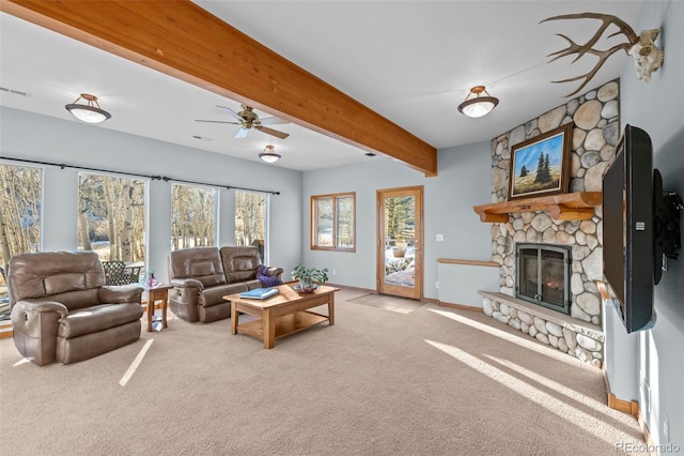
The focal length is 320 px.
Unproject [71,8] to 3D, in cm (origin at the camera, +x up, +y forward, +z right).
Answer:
(110, 158, -136)

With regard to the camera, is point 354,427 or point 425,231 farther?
point 425,231

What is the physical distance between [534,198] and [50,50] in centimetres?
470

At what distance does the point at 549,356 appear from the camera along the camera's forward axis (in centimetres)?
325

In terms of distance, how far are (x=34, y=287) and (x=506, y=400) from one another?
4.56 m

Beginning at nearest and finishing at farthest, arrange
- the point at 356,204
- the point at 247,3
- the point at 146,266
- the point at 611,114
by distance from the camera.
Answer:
the point at 247,3 → the point at 611,114 → the point at 146,266 → the point at 356,204

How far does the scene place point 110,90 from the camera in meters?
3.19

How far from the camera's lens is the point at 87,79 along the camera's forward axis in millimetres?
2971

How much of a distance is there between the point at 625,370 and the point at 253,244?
19.8 feet

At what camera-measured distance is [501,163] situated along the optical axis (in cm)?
466

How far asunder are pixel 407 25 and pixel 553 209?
231cm

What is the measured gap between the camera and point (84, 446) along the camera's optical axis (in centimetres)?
192

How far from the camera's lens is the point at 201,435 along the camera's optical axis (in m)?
2.03

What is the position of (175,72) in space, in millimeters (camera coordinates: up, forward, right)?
(988, 2004, -1056)

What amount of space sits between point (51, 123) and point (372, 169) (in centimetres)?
502

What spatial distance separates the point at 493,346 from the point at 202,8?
4.05 m

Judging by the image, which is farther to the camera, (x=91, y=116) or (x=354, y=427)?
(x=91, y=116)

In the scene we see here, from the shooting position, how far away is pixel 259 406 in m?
2.35

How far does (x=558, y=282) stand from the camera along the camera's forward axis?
3662 mm

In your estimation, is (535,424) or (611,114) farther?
(611,114)

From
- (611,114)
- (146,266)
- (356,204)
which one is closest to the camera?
(611,114)

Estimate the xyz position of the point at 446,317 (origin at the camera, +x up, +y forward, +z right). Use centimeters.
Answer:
(-132, 468, 154)

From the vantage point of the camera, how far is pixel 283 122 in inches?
128
